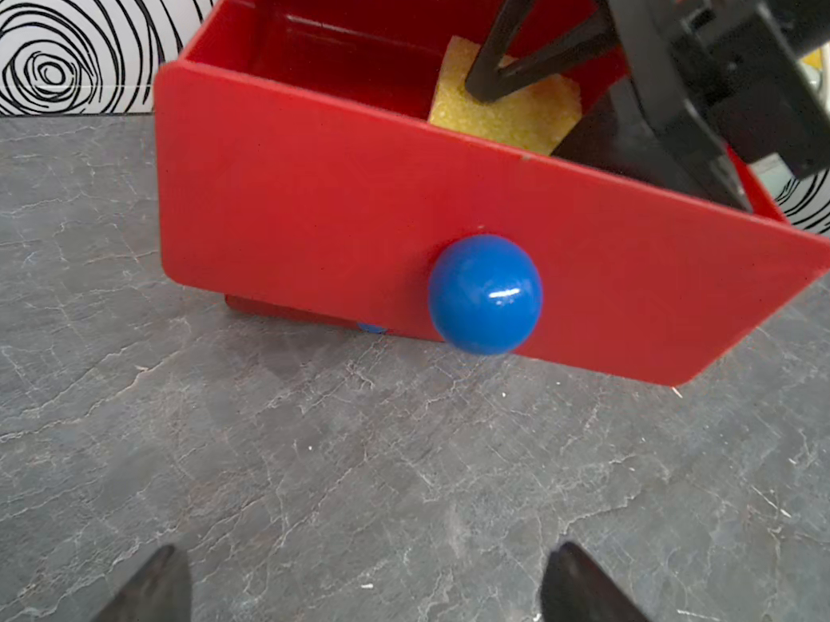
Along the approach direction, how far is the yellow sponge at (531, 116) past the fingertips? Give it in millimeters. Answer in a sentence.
The yellow sponge at (531, 116) lies ahead of the gripper tips, along the gripper axis, by 189 millimeters.

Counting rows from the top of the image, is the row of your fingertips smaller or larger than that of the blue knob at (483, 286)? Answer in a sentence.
The row number is larger for the fingertips.

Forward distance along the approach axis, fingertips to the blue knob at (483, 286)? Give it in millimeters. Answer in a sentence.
The forward distance from the fingertips along the approach axis to the blue knob at (483, 286) is 60 millimeters.

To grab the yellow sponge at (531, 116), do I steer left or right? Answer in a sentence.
In this image, the yellow sponge at (531, 116) sits on the gripper's right.

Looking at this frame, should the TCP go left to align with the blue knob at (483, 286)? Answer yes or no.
No

